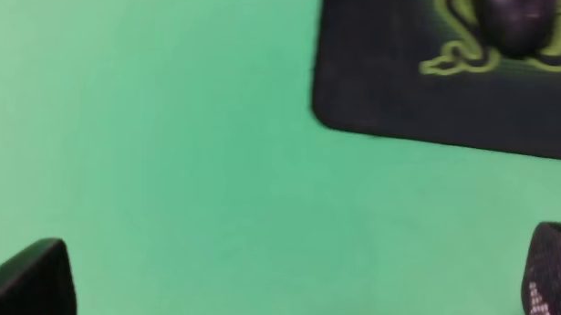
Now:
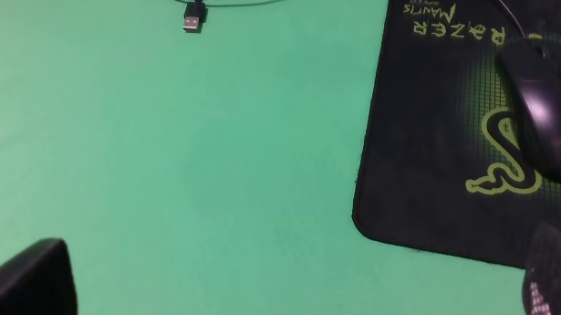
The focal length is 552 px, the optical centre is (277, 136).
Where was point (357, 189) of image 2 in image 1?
[313, 79]
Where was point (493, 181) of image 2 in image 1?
[450, 60]
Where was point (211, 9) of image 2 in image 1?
out of view
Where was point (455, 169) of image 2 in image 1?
[412, 50]
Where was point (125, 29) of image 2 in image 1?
out of view
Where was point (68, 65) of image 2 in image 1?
out of view
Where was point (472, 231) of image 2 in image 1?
[430, 113]
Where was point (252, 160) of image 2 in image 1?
[199, 55]
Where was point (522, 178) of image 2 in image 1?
[479, 56]
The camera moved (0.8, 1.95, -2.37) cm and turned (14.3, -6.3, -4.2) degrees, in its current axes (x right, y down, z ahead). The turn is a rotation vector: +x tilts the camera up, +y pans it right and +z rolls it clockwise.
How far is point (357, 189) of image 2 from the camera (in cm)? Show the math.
Match in image 1: (313, 79)
Lens distortion: small
Without the rotation = (313, 79) rotated by (-14.3, 6.3, 4.2) degrees = (374, 223)
Shift in y = 223 - 189 = 34 px
Pixels from centre = 223 - 136 = 87 px
Depth = (focal length * move down - pixels from centre * move ahead) / shift = (552 * 1.95 - 87 * (-2.37)) / 34 = (1076.4 - (-206.19)) / 34 = 1282.59 / 34 = 37.7 cm
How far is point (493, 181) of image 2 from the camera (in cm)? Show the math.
Match in image 1: (450, 60)
Lens distortion: small
Without the rotation = (450, 60) rotated by (-14.3, 6.3, 4.2) degrees = (520, 214)
Shift in y = 214 - 181 = 33 px
Pixels from centre = 214 - 136 = 78 px
Depth = (focal length * move down - pixels from centre * move ahead) / shift = (552 * 1.95 - 78 * (-2.37)) / 33 = (1076.4 - (-184.86)) / 33 = 1261.26 / 33 = 38.2 cm
